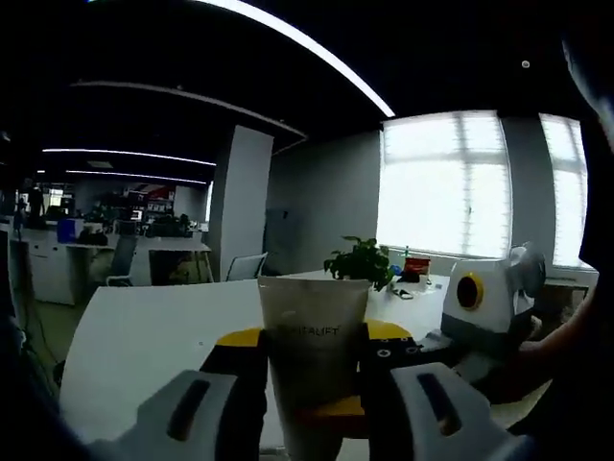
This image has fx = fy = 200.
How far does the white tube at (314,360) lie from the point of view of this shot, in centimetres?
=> 8.6 cm
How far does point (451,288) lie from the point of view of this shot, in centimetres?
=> 12.6 cm
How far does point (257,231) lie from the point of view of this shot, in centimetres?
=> 318.9 cm
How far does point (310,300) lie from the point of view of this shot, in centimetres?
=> 8.7 cm
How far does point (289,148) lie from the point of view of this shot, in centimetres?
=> 399.3 cm
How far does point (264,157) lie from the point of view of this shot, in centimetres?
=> 312.3 cm
